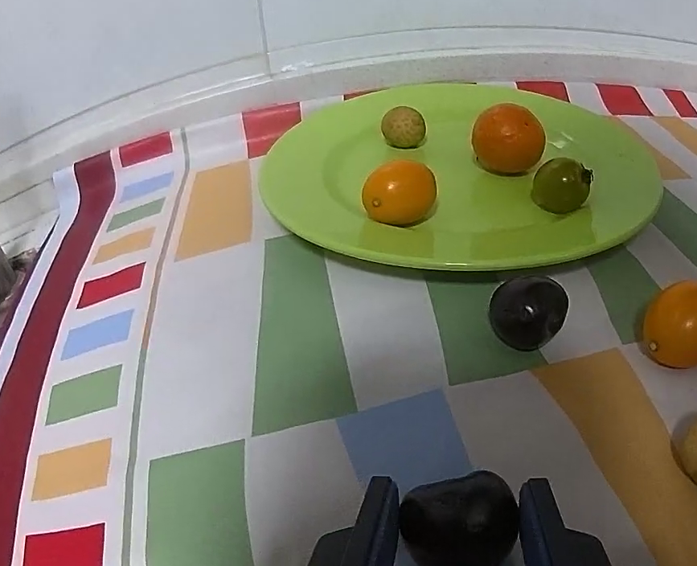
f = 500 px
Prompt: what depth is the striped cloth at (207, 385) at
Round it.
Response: It's about 18 cm away.

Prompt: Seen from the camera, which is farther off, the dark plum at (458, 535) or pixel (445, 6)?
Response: Pixel (445, 6).

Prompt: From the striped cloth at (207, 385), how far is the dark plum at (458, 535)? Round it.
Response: Looks like 11 cm.

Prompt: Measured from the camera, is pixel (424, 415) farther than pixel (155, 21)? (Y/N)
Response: N

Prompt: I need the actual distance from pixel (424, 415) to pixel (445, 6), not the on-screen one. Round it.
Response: It's about 31 cm.

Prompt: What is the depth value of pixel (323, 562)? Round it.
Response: The camera is 8 cm from pixel (323, 562).

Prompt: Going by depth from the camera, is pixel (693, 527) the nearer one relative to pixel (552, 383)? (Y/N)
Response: Y

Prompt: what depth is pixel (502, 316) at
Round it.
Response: I'd estimate 16 cm.

